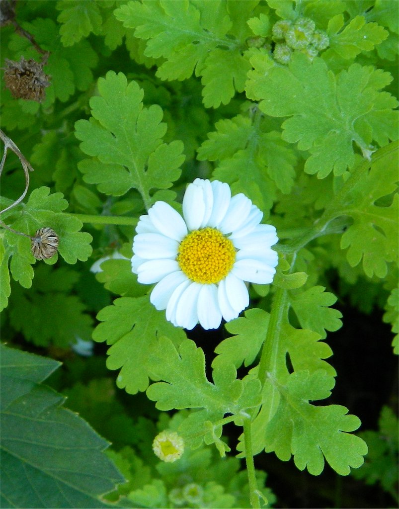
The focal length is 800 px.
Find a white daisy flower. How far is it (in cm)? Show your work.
Pixel: (204, 255)
Edge pixels: (156, 308), (251, 202)
Apparent size = sqrt((251 - 156)**2 + (308 - 202)**2) = 142 px
Physical size ~ 2.2 cm
Distance from the camera = focal length * physical size / apparent size = 800 * 2.2 / 142 = 12.4 cm
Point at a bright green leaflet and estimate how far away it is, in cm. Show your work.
Pixel: (126, 142)
Edge pixels: (101, 78), (151, 202)
Apparent size = sqrt((151 - 101)**2 + (202 - 78)**2) = 134 px
Physical size ~ 2.2 cm
Distance from the camera = focal length * physical size / apparent size = 800 * 2.2 / 134 = 13.1 cm
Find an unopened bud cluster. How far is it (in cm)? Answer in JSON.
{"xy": [297, 39], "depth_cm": 13.1}
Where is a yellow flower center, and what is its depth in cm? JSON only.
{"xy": [206, 256], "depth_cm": 12.2}
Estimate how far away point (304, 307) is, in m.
0.136
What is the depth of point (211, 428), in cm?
12.1
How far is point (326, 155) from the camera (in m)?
0.131
